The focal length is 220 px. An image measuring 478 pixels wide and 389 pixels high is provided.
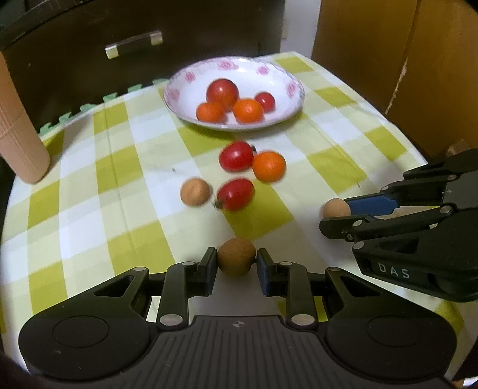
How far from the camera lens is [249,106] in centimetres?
23.5

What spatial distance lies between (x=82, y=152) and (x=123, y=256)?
170 mm

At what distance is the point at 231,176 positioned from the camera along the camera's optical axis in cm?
22.7

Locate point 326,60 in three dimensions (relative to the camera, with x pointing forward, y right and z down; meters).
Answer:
(0.763, 0.377, -0.609)

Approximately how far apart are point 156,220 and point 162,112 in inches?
6.62

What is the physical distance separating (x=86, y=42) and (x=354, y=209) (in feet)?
1.384

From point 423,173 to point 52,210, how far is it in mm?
366

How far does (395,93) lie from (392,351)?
0.805 meters

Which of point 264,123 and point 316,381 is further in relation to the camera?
point 264,123

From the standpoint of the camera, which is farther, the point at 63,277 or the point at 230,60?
the point at 230,60

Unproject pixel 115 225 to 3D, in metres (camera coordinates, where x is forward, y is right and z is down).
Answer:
(0.191, -0.118, 0.021)

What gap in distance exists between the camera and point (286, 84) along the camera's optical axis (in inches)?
11.31

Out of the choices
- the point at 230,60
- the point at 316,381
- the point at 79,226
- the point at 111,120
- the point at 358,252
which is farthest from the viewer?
the point at 230,60

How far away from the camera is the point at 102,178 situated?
0.219 m

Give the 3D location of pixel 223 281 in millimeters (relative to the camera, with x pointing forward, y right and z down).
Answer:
(170, -12, 63)

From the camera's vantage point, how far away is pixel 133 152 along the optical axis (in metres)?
0.241

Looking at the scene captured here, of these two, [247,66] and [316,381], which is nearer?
[316,381]

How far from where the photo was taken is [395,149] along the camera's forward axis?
0.258m

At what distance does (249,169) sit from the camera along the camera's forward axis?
0.232 m

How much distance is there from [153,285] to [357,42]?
0.919 m

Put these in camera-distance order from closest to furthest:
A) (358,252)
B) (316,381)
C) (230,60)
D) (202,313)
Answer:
(316,381) < (358,252) < (202,313) < (230,60)

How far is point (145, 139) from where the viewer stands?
253 millimetres

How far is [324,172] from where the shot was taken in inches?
9.15
